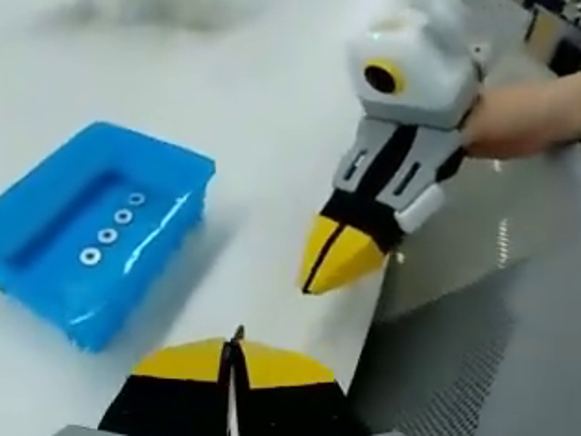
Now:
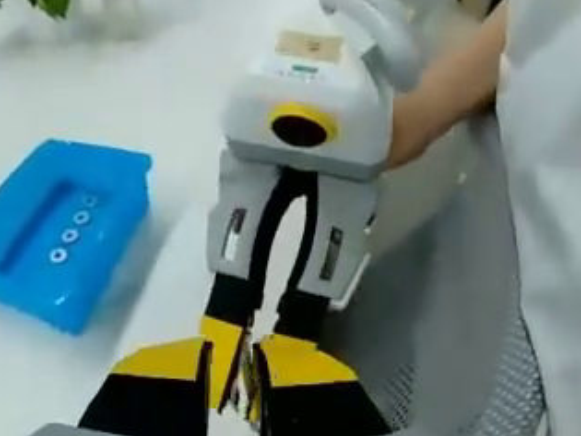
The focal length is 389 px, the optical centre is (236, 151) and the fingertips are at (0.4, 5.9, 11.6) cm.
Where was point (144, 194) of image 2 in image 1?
[199, 203]
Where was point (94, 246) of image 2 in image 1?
[133, 252]
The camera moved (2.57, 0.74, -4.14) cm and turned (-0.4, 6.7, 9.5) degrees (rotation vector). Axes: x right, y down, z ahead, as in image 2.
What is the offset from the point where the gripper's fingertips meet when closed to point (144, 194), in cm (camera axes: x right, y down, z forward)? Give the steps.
Match in image 1: (199, 203)
Lens distortion: too large to triangulate
Estimated depth ≈ 34.6 cm
Right of the camera ≈ -8.4 cm
Down from the camera ≈ 4.0 cm
From the fingertips = (right, down, depth) − fingertips = (-8.4, 4.0, 34.6) − (0.4, 5.9, 11.6) = (-8.8, -1.9, 23.0) cm
Between the fingers? no
